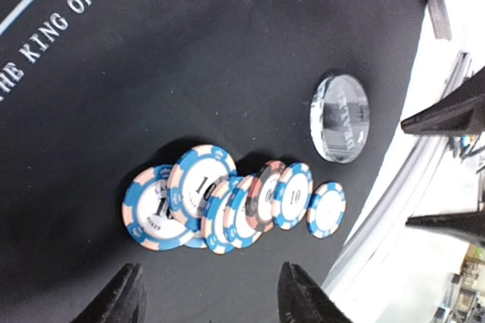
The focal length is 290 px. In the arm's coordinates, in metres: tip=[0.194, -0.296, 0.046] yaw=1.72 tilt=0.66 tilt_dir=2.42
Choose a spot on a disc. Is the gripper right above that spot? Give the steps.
Disc: at (149, 222)
Where the gripper would land: (170, 240)
Gap right in the picture ~ -0.010 m
Gap up in the picture ~ 0.011 m
Picture right, in the arm's axes = (cos(yaw), sin(yaw)) = (cos(1.72), sin(1.72)) = (-0.149, 0.989)
Picture up, in the arm's axes = (-sin(yaw), cos(yaw)) = (-0.989, -0.149)
Move = gap right * picture right + gap up * picture up = -0.010 * (-0.149, 0.989) + 0.011 * (-0.989, -0.149) = (-0.009, -0.012) m
Target = tip + move = (0.194, -0.296) + (-0.009, -0.012) = (0.185, -0.308) m
Length of the move = sqrt((-0.009)**2 + (-0.012)**2) = 0.015 m
Lined up (within 0.02 m)? 0.015 < 0.02, so yes
